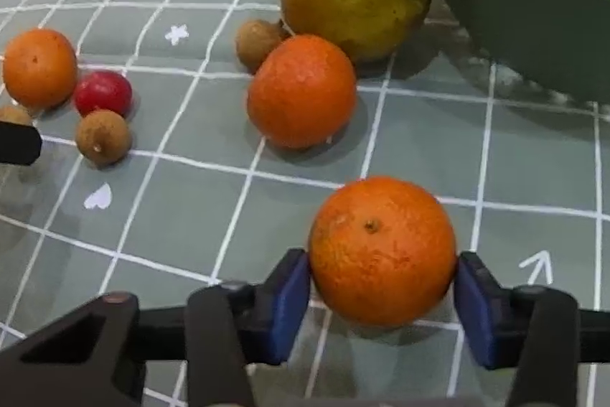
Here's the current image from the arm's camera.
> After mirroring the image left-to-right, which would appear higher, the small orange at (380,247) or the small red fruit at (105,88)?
the small red fruit
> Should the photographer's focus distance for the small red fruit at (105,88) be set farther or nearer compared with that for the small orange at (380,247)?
farther
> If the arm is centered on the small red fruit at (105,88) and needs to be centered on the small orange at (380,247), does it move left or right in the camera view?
right
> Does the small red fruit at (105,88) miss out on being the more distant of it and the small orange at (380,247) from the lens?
no
